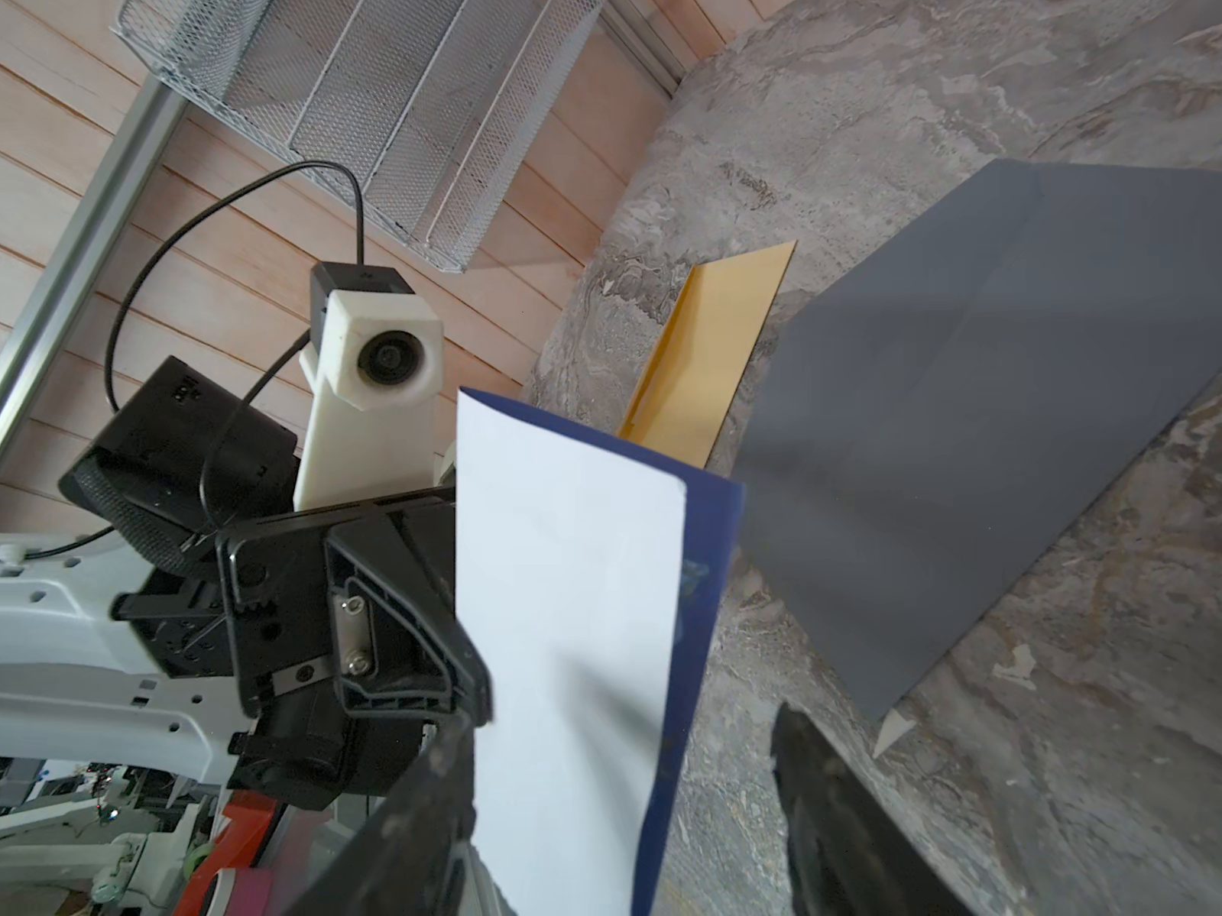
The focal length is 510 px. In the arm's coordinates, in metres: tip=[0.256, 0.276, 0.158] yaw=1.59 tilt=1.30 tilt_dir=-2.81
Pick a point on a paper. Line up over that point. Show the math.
Paper: pixel (697, 364)
Going straight down, the gripper lands at: (638, 744)
Gap right in the picture ≈ -0.081 m (as if seen from straight overhead; perspective puts the point's pixel right of the landing spot)
Gap up in the picture ≈ 0.274 m
Picture right, in the arm's axes = (cos(yaw), sin(yaw)) = (cos(1.59), sin(1.59)) = (-0.019, 1.000)
Picture up, in the arm's axes = (-sin(yaw), cos(yaw)) = (-1.000, -0.019)
Move = gap right × picture right + gap up × picture up = -0.081 × (-0.019, 1.000) + 0.274 × (-1.000, -0.019) = (-0.272, -0.086) m
Goal = tip + move = (0.256, 0.276) + (-0.272, -0.086) = (-0.016, 0.190) m
Length of the move = √((-0.272)² + (-0.086)²) = 0.285 m
Lined up before moving (within 0.02 m)? 0.285 ≥ 0.02, so no
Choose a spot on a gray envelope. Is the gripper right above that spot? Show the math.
Gray envelope: pixel (973, 383)
Going straight down, the gripper lands at: (638, 744)
Gap right in the picture ≈ 0.063 m
Gap up in the picture ≈ 0.143 m
Picture right, in the arm's axes = (cos(yaw), sin(yaw)) = (cos(1.59), sin(1.59)) = (-0.019, 1.000)
Picture up, in the arm's axes = (-sin(yaw), cos(yaw)) = (-1.000, -0.019)
Move = gap right × picture right + gap up × picture up = 0.063 × (-0.019, 1.000) + 0.143 × (-1.000, -0.019) = (-0.144, 0.060) m
Goal = tip + move = (0.256, 0.276) + (-0.144, 0.060) = (0.112, 0.336) m
Length of the move = √((-0.144)² + 0.060²) = 0.156 m
Lined up (within 0.02 m)? 0.156 ≥ 0.02, so no
